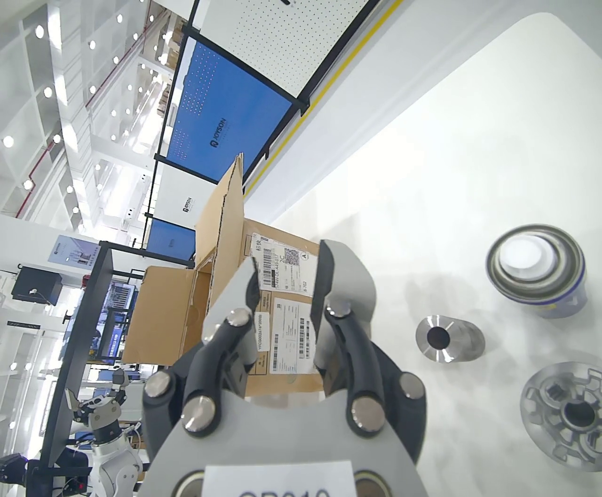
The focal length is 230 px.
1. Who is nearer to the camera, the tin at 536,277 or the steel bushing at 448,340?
The tin.
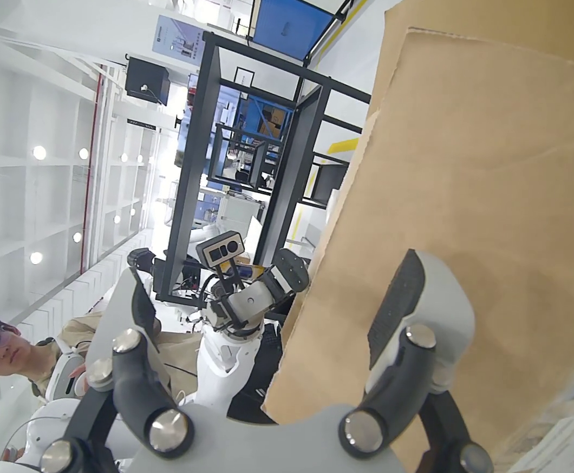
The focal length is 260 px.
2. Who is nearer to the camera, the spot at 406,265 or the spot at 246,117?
The spot at 406,265.
